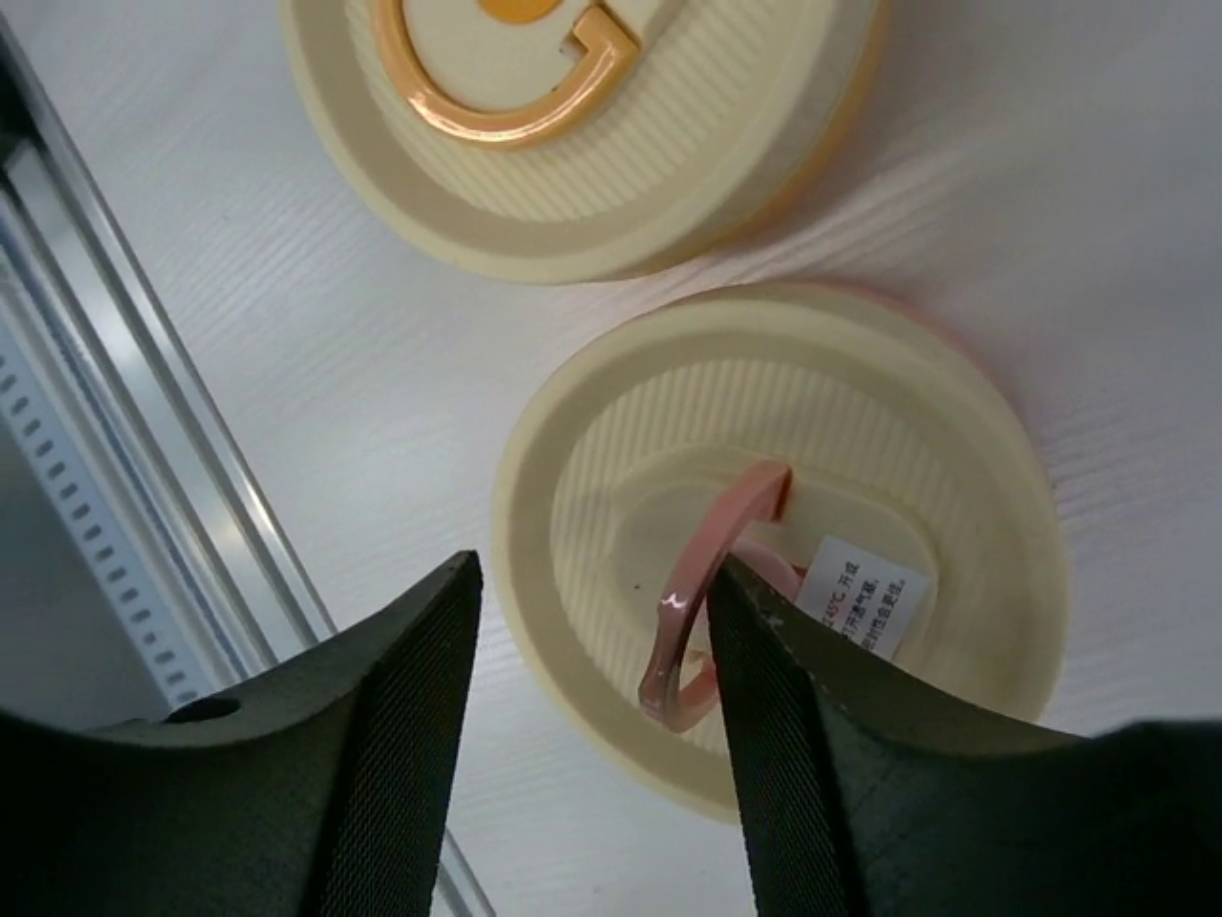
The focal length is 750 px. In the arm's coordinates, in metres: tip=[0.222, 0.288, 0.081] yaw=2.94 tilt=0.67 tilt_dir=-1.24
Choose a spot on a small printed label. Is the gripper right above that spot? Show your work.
Small printed label: pixel (860, 593)
Spot straight below the gripper: (614, 543)
Offset right in the image ≈ 0.051 m
Offset up in the image ≈ 0.000 m
Image right, in the arm's axes = (cos(yaw), sin(yaw)) = (cos(2.94), sin(2.94)) = (-0.980, 0.200)
Image up, in the arm's axes = (-sin(yaw), cos(yaw)) = (-0.200, -0.980)
Move = offset right · image right + offset up · image up = 0.051 · (-0.980, 0.200) + 0.000 · (-0.200, -0.980) = (-0.050, 0.010) m
New position = tip + move = (0.222, 0.288) + (-0.050, 0.010) = (0.172, 0.298) m
Distance to move = √((-0.050)² + 0.010²) = 0.051 m
Lined up (within 0.02 m)? 0.051 ≥ 0.02, so no
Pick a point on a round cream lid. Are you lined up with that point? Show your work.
Round cream lid: pixel (919, 472)
Spot straight below the gripper: (614, 543)
Offset right in the image ≈ 0.059 m
Offset up in the image ≈ 0.023 m
Image right, in the arm's axes = (cos(yaw), sin(yaw)) = (cos(2.94), sin(2.94)) = (-0.980, 0.200)
Image up, in the arm's axes = (-sin(yaw), cos(yaw)) = (-0.200, -0.980)
Move = offset right · image right + offset up · image up = 0.059 · (-0.980, 0.200) + 0.023 · (-0.200, -0.980) = (-0.062, -0.011) m
New position = tip + move = (0.222, 0.288) + (-0.062, -0.011) = (0.160, 0.277) m
Distance to move = √((-0.062)² + (-0.011)²) = 0.063 m
Lined up (within 0.02 m)? 0.063 ≥ 0.02, so no
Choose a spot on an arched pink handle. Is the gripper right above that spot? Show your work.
Arched pink handle: pixel (757, 495)
Spot straight below the gripper: (614, 543)
Offset right in the image ≈ 0.032 m
Offset up in the image ≈ 0.019 m
Image right, in the arm's axes = (cos(yaw), sin(yaw)) = (cos(2.94), sin(2.94)) = (-0.980, 0.200)
Image up, in the arm's axes = (-sin(yaw), cos(yaw)) = (-0.200, -0.980)
Move = offset right · image right + offset up · image up = 0.032 · (-0.980, 0.200) + 0.019 · (-0.200, -0.980) = (-0.035, -0.012) m
New position = tip + move = (0.222, 0.288) + (-0.035, -0.012) = (0.187, 0.276) m
Distance to move = √((-0.035)² + (-0.012)²) = 0.037 m
Lined up (within 0.02 m)? 0.037 ≥ 0.02, so no
